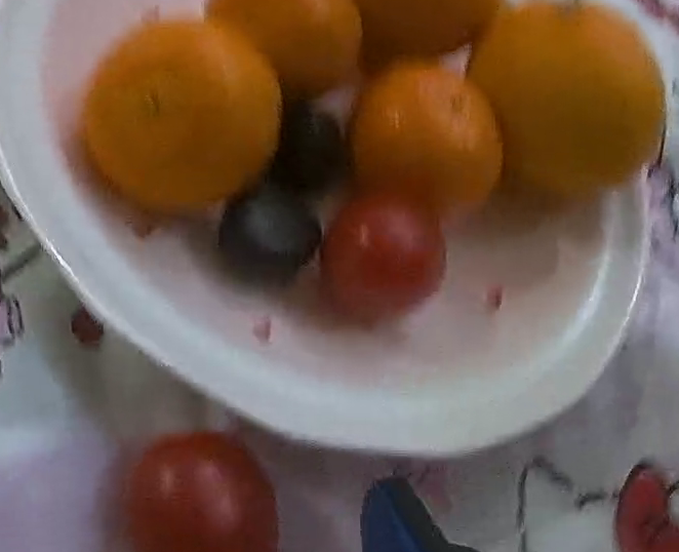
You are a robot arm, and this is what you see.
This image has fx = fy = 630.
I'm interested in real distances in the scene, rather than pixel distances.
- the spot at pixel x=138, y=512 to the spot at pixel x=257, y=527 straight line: 24 mm
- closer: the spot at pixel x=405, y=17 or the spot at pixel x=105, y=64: the spot at pixel x=105, y=64
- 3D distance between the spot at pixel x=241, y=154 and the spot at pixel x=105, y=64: 37 mm
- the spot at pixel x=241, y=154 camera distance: 134 mm
